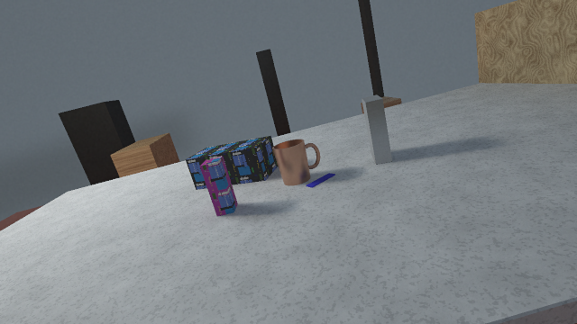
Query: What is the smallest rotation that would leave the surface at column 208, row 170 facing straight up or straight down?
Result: 90°
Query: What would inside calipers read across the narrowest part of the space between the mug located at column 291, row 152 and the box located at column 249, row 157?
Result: 6cm
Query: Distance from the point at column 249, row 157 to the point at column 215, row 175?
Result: 18cm
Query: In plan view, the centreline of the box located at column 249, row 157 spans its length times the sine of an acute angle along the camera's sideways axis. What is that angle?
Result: 70°
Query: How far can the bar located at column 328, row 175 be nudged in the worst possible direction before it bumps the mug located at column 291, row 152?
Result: 2cm
